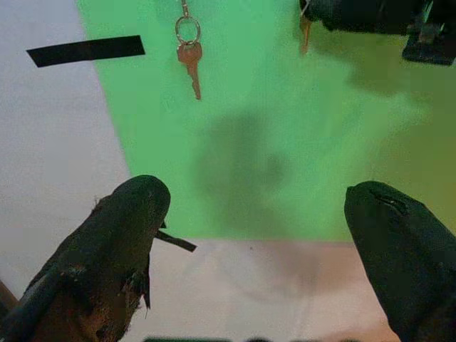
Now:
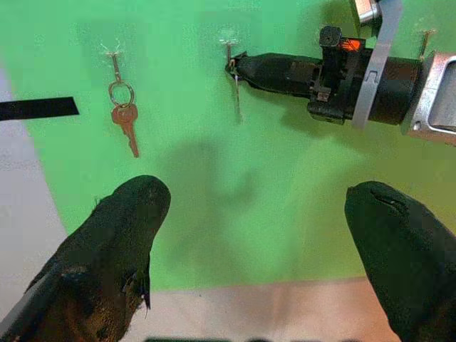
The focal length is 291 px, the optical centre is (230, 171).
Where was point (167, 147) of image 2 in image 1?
[229, 91]
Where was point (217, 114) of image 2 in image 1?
[285, 54]
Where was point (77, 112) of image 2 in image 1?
[143, 52]
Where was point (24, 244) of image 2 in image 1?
[93, 184]
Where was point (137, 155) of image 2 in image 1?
[199, 97]
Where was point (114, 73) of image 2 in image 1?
[182, 5]
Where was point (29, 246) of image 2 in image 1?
[97, 186]
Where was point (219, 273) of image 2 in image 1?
[272, 226]
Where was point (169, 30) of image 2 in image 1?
out of view
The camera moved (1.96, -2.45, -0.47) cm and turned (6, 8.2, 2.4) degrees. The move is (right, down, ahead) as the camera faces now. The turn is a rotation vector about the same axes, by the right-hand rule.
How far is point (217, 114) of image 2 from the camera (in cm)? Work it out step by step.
In image 1: (285, 54)
Lens distortion: small
Without the rotation = (285, 54) rotated by (-6, -8.2, -2.4) degrees = (237, 88)
Parallax in y = 88 - 114 = -26 px
Pixels from centre = 88 - 171 = -83 px
Depth = (focal length * move down - pixels from centre * move ahead) / parallax = (291 * (-2.45) - (-83) * (-0.47)) / (-26) = (-712.95 - 39.01) / (-26) = -751.96 / (-26) = 28.9 cm
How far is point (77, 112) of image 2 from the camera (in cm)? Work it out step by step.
In image 1: (143, 52)
Lens distortion: small
Without the rotation = (143, 52) rotated by (-6, -8.2, -2.4) degrees = (95, 85)
Parallax in y = 85 - 112 = -27 px
Pixels from centre = 85 - 171 = -86 px
Depth = (focal length * move down - pixels from centre * move ahead) / parallax = (291 * (-2.45) - (-86) * (-0.47)) / (-27) = (-712.95 - 40.42) / (-27) = -753.37 / (-27) = 27.9 cm
